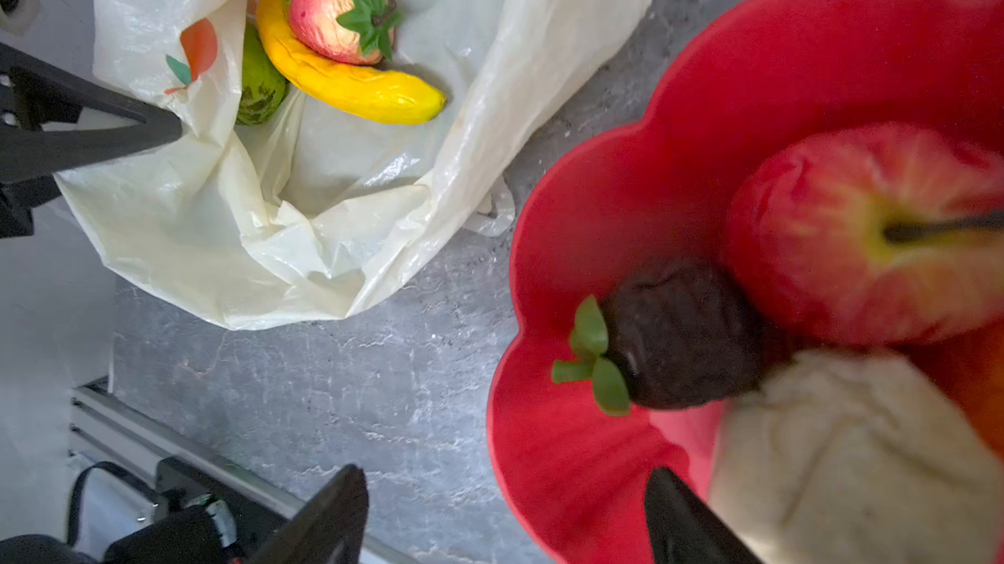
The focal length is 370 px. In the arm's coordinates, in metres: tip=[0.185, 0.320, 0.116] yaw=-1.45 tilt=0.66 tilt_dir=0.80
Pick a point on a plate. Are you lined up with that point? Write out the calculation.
Plate: at (517, 259)
Going straight down, the gripper lands at: (580, 397)
Error right in the picture ≈ -0.020 m
Error up in the picture ≈ 0.056 m
Picture right, in the arm's axes = (cos(yaw), sin(yaw)) = (cos(-1.45), sin(-1.45)) = (0.121, -0.993)
Picture up, in the arm's axes = (-sin(yaw), cos(yaw)) = (0.993, 0.121)
Move = error right · picture right + error up · picture up = -0.020 · (0.121, -0.993) + 0.056 · (0.993, 0.121) = (0.053, 0.027) m
Goal = tip + move = (0.185, 0.320) + (0.053, 0.027) = (0.238, 0.347) m
Distance to move = √(0.053² + 0.027²) = 0.059 m
Lined up (within 0.02 m)? 0.059 ≥ 0.02, so no
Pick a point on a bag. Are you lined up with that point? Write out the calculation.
Bag: at (230, 237)
Going straight down, the gripper lands at: (580, 397)
Error right in the picture ≈ -0.213 m
Error up in the picture ≈ 0.074 m
Picture right, in the arm's axes = (cos(yaw), sin(yaw)) = (cos(-1.45), sin(-1.45)) = (0.121, -0.993)
Picture up, in the arm's axes = (-sin(yaw), cos(yaw)) = (0.993, 0.121)
Move = error right · picture right + error up · picture up = -0.213 · (0.121, -0.993) + 0.074 · (0.993, 0.121) = (0.048, 0.220) m
Goal = tip + move = (0.185, 0.320) + (0.048, 0.220) = (0.233, 0.540) m
Distance to move = √(0.048² + 0.220²) = 0.225 m
Lined up (within 0.02 m)? 0.225 ≥ 0.02, so no
